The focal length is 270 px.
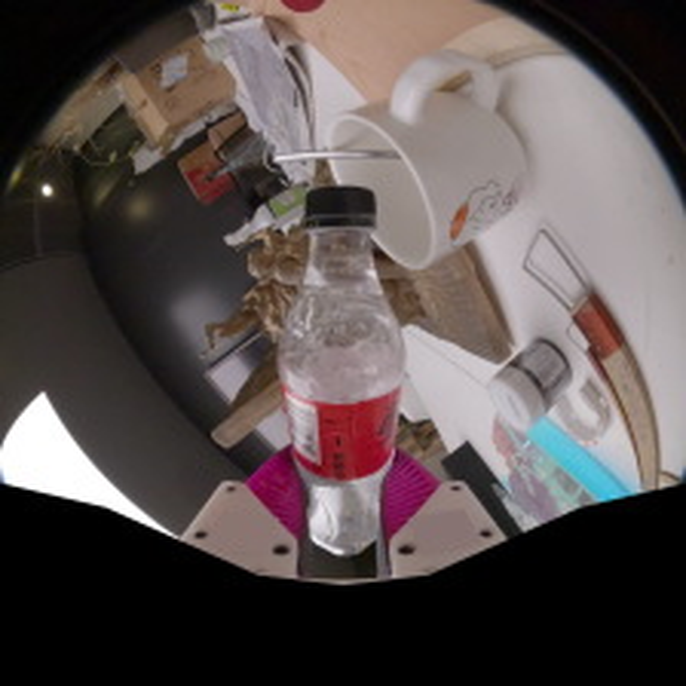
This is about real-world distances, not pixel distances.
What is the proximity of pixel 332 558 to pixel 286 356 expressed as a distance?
4.32m

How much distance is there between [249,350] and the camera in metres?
2.20

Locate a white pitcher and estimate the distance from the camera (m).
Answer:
(454, 154), 0.073 m

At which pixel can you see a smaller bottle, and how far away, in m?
(552, 393), 0.150 m

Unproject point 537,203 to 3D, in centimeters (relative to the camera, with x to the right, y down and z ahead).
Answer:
(11.3, -8.1, 10.8)

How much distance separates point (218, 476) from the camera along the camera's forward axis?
2279 mm

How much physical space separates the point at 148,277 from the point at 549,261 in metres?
2.69

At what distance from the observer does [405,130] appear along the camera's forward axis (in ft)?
0.23

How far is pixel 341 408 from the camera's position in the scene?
8.9 centimetres

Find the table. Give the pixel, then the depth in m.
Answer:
(460,369), 0.422 m

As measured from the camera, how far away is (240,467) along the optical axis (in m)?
2.66

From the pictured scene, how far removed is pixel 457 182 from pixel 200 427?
9.833 feet

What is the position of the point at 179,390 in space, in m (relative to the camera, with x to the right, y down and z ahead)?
(-1.661, 0.491, 2.283)

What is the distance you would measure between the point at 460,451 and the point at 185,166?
226.4cm

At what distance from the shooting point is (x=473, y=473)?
23.55 inches

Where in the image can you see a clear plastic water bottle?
(338,375)

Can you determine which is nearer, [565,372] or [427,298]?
[565,372]

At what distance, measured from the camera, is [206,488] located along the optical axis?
2.00m

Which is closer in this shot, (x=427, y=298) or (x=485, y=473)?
(x=427, y=298)

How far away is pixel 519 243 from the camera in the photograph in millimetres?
147

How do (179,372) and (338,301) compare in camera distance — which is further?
(179,372)

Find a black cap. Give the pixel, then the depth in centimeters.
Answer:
(338,209), 8.3 centimeters
